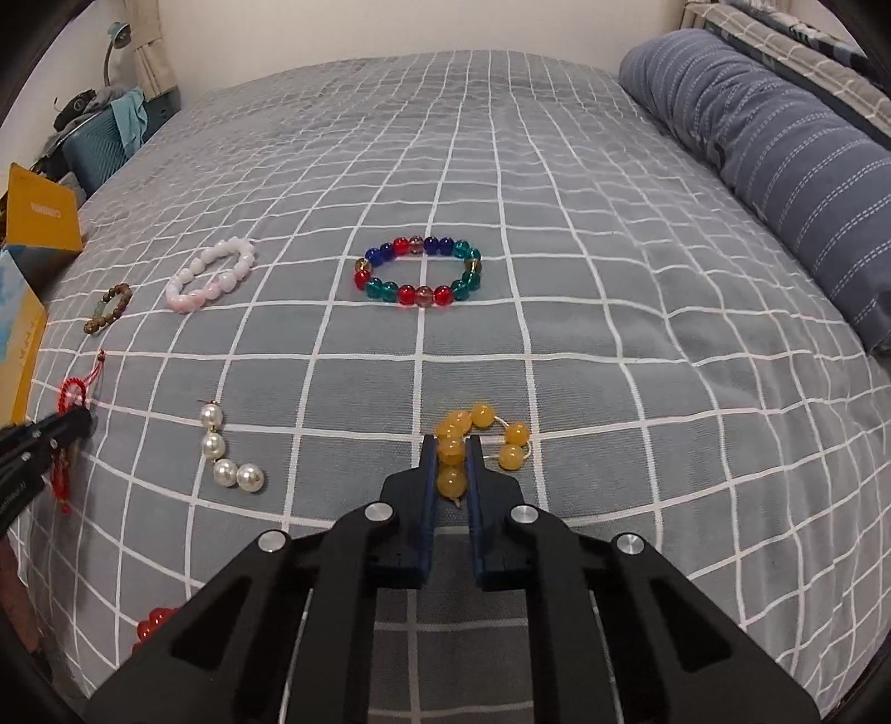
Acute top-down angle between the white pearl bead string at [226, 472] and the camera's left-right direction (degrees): 42
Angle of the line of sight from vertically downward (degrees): 34
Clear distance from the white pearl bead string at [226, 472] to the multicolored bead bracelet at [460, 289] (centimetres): 9.4
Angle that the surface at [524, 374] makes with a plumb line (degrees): 90
